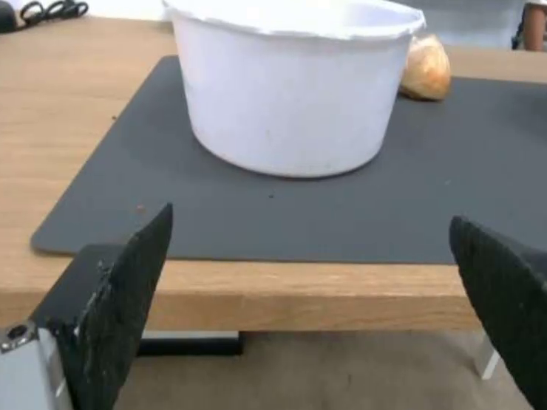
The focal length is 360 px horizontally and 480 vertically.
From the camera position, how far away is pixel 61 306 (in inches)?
3.23

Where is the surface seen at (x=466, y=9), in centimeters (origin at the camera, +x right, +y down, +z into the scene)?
(154.2, -116.8, 287.4)

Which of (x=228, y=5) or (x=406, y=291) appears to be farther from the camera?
(x=228, y=5)

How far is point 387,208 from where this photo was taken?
0.296 meters

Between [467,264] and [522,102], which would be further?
[522,102]

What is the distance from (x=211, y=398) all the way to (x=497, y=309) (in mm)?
1063

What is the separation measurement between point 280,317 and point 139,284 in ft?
0.469

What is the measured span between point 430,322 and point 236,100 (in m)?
0.185

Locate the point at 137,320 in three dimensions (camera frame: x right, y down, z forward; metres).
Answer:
(-0.039, 0.025, 0.104)

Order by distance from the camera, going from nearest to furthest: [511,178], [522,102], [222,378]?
[511,178]
[522,102]
[222,378]

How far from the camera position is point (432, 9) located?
2848 millimetres

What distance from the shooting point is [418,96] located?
479 mm

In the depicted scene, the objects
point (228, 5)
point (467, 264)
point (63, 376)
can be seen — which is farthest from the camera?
point (228, 5)

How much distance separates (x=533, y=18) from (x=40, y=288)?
224.0cm

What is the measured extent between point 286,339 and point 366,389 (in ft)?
0.934

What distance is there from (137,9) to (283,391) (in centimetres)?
84.8

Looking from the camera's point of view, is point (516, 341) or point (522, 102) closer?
point (516, 341)

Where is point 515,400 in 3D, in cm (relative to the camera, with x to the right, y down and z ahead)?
(76.1, 46.1, 108.1)

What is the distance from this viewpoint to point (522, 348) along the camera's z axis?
0.292 ft

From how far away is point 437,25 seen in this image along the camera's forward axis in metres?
2.897

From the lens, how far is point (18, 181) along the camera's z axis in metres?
0.293

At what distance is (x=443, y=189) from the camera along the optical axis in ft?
1.060

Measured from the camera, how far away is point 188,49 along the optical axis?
11.16 inches
